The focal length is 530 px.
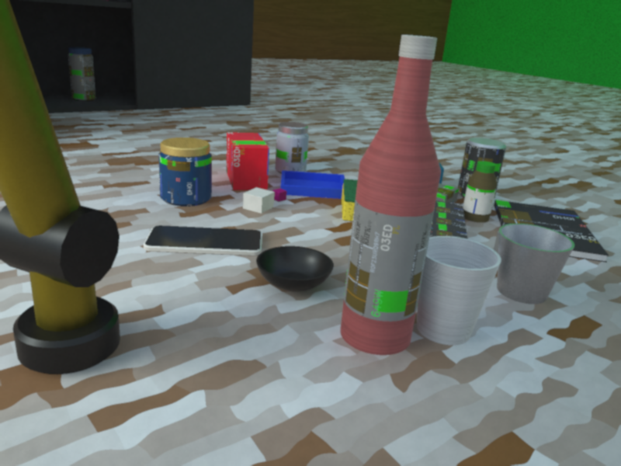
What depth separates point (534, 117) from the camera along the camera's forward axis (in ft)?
6.805

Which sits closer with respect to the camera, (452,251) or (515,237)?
(452,251)

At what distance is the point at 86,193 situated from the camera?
898 millimetres

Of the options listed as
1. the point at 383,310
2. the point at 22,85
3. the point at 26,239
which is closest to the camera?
the point at 22,85

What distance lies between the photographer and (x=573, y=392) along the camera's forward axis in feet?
1.652

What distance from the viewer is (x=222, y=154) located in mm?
1197

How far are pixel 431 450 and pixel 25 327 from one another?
36.5 centimetres

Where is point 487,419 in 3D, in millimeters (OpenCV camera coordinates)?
(153, 162, 459)

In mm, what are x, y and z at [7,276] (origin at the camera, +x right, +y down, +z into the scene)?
(-356, 51, 622)

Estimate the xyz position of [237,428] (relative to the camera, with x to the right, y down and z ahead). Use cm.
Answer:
(-5.8, 15.7, 42.7)

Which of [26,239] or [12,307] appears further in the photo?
[12,307]

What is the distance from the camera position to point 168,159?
0.845 metres

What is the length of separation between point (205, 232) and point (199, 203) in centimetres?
13.3

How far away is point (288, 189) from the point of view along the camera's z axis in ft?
3.177

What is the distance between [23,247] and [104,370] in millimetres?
131

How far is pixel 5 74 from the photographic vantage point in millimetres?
357

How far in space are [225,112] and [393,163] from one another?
1.297m

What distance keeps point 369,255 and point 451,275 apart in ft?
0.288

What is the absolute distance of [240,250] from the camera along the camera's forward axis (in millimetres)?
720

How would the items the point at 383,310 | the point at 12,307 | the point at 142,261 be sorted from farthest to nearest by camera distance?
1. the point at 142,261
2. the point at 12,307
3. the point at 383,310

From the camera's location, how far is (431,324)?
55.8 cm

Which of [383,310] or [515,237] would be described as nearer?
[383,310]

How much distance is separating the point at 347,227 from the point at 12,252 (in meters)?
0.510
